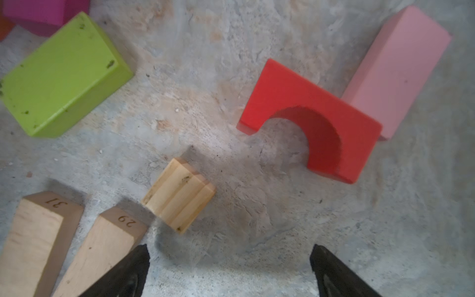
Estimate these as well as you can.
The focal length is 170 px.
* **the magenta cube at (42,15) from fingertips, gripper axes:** 3.6 inches to the left; 4.3 inches up; 1.7 inches forward
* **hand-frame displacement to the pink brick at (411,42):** 3.8 inches to the right; 3.9 inches up; 1.6 inches forward
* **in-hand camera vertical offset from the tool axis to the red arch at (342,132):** 2.5 inches up
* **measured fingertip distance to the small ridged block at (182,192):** 1.7 inches
